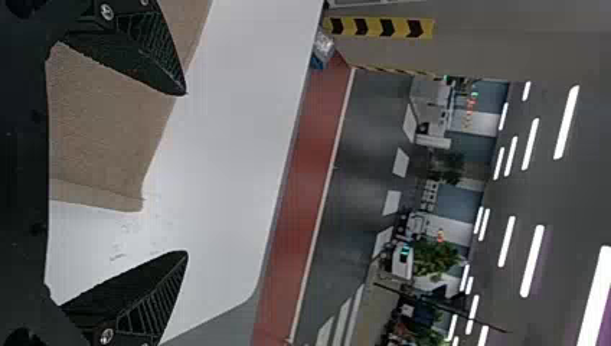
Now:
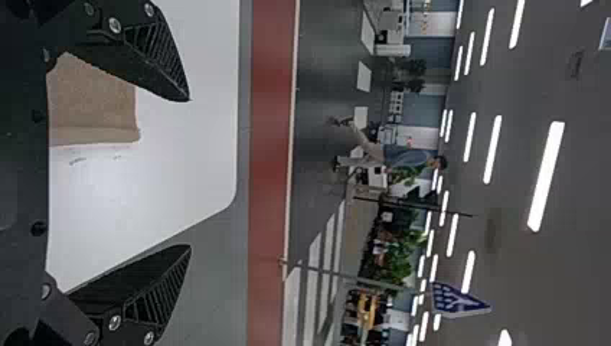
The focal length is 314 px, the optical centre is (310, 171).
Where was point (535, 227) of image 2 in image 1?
out of view
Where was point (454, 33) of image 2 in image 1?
[496, 134]
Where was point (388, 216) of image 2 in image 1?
[408, 310]
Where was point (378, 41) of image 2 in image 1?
[419, 131]
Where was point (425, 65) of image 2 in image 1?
[464, 159]
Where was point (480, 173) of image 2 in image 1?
[517, 284]
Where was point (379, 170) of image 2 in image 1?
[405, 259]
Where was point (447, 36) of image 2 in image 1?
[488, 135]
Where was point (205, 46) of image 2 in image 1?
[260, 149]
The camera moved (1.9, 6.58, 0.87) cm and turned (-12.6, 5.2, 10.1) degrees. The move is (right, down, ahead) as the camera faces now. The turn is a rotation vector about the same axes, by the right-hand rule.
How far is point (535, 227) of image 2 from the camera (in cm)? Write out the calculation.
Match in image 1: out of view, so can't triangulate
Estimated depth ≈ 360.3 cm
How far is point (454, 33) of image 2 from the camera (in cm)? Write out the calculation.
Match in image 1: (496, 134)
Lens distortion: small
With the camera's turn undone = (496, 134) rotated by (12.6, -5.2, -10.1) degrees = (454, 34)
Parallax in y = 34 - 33 = 1 px, too small to triangulate
Estimated depth ≈ 1219.3 cm
